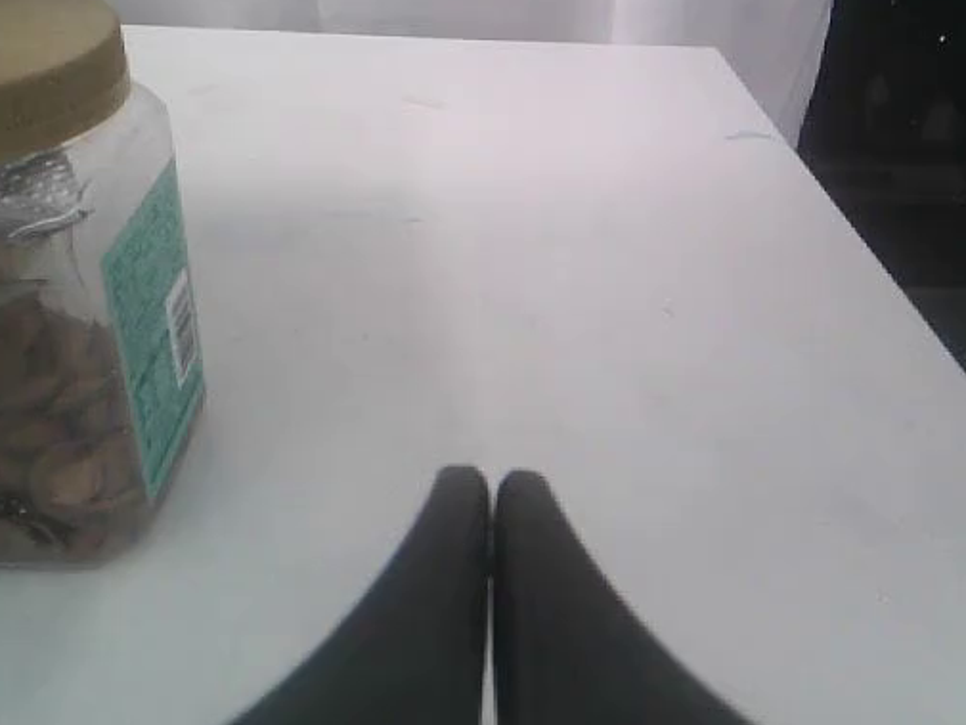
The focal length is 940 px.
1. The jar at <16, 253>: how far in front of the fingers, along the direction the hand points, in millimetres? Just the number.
131
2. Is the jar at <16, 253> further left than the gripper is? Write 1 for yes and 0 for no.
1
